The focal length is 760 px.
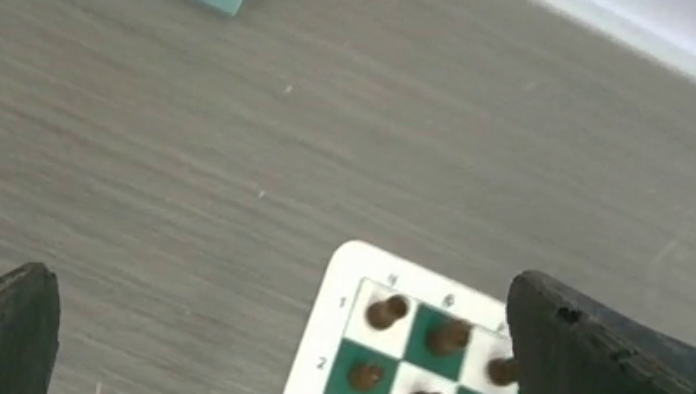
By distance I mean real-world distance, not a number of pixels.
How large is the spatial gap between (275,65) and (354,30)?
63 mm

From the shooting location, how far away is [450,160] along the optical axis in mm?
494

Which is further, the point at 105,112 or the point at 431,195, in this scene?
the point at 431,195

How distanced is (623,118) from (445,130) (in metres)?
0.14

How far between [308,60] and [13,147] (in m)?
0.19

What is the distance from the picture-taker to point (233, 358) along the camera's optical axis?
0.41 meters

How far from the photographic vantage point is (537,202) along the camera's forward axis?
0.50m

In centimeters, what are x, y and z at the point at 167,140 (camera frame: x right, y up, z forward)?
(-10.7, 3.3, 43.9)

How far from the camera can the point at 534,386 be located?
13.5 cm

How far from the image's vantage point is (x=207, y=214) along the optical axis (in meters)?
0.43

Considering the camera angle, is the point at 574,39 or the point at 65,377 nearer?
the point at 65,377

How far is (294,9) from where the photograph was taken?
0.49 meters

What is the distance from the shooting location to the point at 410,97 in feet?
1.64

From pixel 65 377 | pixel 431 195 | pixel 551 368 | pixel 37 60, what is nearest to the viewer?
pixel 551 368

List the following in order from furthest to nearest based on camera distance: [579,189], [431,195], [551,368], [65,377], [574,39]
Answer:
[574,39], [579,189], [431,195], [65,377], [551,368]

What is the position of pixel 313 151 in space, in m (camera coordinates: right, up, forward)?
(-0.022, 0.028, 0.466)

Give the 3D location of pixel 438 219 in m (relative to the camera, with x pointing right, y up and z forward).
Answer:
(0.055, -0.014, 0.478)

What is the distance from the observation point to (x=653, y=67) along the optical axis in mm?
573

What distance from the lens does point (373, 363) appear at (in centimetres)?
43.2

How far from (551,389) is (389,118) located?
373 mm

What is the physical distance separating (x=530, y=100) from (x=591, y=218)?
8.9 centimetres

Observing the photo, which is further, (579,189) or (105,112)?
(579,189)

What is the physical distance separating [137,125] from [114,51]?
5.0 cm
